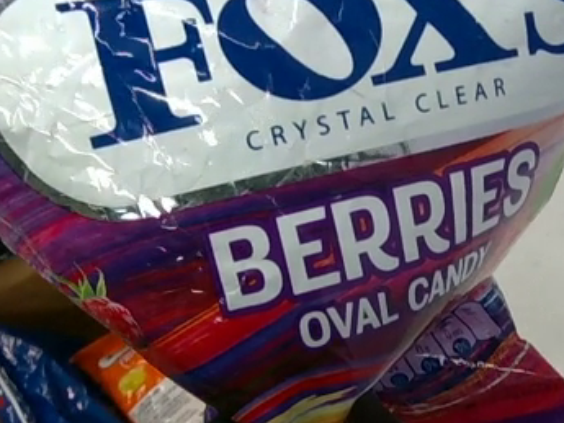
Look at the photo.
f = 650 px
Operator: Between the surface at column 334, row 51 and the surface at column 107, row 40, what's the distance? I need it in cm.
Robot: approx 2.6 cm
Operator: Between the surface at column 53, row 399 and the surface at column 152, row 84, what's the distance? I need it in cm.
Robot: approx 31.7 cm
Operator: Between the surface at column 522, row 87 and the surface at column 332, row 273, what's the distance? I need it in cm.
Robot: approx 3.4 cm
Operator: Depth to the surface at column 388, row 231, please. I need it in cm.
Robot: The depth is 8.1 cm.
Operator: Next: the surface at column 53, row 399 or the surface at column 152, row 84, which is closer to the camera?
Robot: The surface at column 152, row 84 is nearer.
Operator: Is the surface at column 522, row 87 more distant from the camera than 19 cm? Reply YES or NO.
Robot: NO.
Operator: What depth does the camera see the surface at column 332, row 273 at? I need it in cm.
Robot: It's 8.2 cm away.
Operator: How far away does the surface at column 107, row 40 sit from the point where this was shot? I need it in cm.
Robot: The surface at column 107, row 40 sits about 7.6 cm away.
